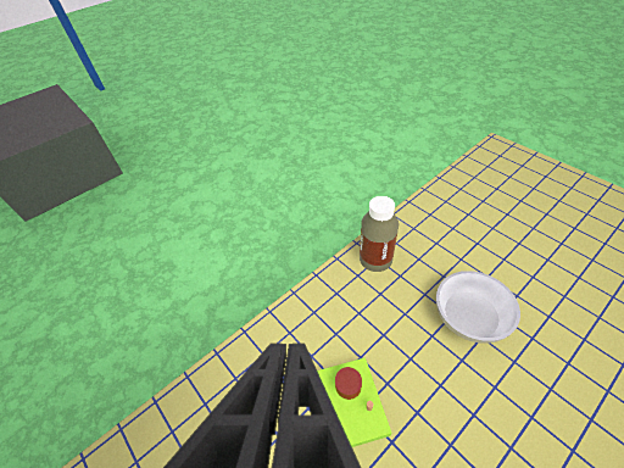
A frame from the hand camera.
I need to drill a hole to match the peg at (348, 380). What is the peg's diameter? 1.1in
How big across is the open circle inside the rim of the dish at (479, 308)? 3.4in
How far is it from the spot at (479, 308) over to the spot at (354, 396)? 7.7in
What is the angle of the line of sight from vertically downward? 41°
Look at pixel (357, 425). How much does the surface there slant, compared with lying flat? 0°
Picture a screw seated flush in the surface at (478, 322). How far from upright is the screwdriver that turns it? 0°
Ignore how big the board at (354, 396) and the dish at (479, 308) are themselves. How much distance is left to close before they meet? 4.0in
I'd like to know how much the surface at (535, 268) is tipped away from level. 0°
